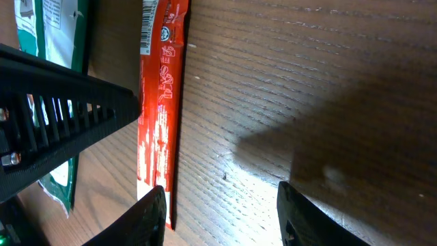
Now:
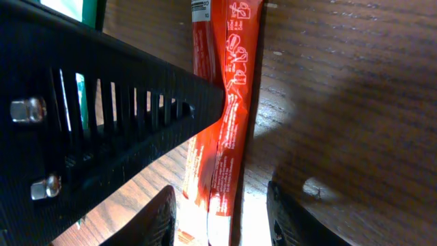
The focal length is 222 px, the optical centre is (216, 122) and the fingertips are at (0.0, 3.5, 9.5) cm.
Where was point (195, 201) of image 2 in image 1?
[145, 181]
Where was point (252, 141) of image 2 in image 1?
[183, 137]
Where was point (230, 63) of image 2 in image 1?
[161, 84]
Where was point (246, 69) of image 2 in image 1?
[172, 88]
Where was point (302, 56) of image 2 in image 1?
[210, 80]
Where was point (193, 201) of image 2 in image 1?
[144, 181]
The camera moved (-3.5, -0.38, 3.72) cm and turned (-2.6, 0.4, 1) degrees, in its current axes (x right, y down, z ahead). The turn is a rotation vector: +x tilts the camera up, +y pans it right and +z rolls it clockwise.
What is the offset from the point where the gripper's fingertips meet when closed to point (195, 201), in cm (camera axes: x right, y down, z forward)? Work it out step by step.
Same point in image 1: (145, 181)
Lens distortion: small
With the camera's turn undone = (145, 181) rotated by (2.6, -0.4, -1) degrees = (145, 172)
Shift in x = 145 − 195 = -50 px
Pixels from centre = 145 − 216 = -71 px
Depth = (focal length × move right − pixels from centre × move ahead) ÷ shift = (222 × (-3.5) − (-71) × 3.72) ÷ (-50) = (-777 − (-264.12)) ÷ (-50) = -512.88 ÷ (-50) = 10.3 cm
Right of the camera = (x − centre x) × depth ÷ focal length = (195 − 216) × 10.3 ÷ 222 = -1.0 cm
Down from the camera = (y − centre y) × depth ÷ focal length = (201 − 122) × 10.3 ÷ 222 = 3.7 cm
From the fingertips = (right, down, depth) − fingertips = (-1.0, 3.7, 10.3) − (0.0, 3.5, 9.5) = (-1.0, 0.2, 0.8) cm
If I closed now, would that point be between the fingertips? maybe
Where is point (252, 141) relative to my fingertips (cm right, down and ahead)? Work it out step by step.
Same point in image 1: (183, 137)
Lens distortion: small
With the camera's turn undone = (183, 137) rotated by (2.6, -0.4, -1) degrees = (182, 128)
Shift in x = 182 − 252 = -70 px
Pixels from centre = 182 − 216 = -34 px
Depth = (focal length × move right − pixels from centre × move ahead) ÷ shift = (222 × (-3.5) − (-34) × 3.72) ÷ (-70) = (-777 − (-126.48)) ÷ (-70) = -650.52 ÷ (-70) = 9.3 cm
Right of the camera = (x − centre x) × depth ÷ focal length = (252 − 216) × 9.3 ÷ 222 = 1.5 cm
Down from the camera = (y − centre y) × depth ÷ focal length = (141 − 122) × 9.3 ÷ 222 = 0.8 cm
From the fingertips = (right, down, depth) − fingertips = (1.5, 0.8, 9.3) − (0.0, 3.5, 9.5) = (1.5, -2.7, -0.2) cm
If I closed now, would that point be between the fingertips? no
